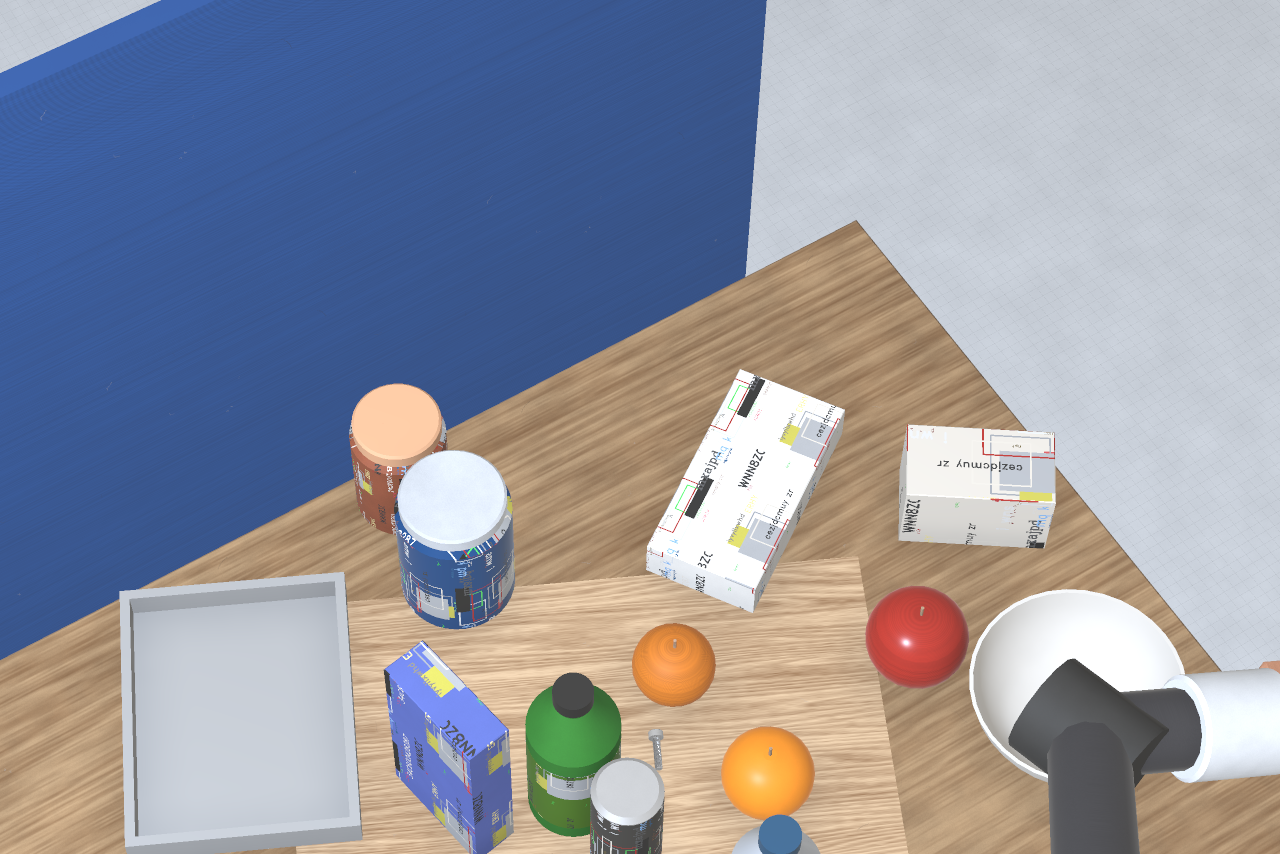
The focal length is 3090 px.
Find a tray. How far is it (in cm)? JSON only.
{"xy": [238, 716], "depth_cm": 237.3}
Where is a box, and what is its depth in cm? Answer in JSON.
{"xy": [977, 486], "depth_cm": 241.1}
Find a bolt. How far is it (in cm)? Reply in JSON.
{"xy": [656, 740], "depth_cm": 236.2}
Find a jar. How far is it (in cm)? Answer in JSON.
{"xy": [391, 445], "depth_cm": 236.9}
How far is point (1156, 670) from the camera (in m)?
2.371
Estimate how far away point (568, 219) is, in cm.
270.4
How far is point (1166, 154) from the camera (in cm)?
354.3
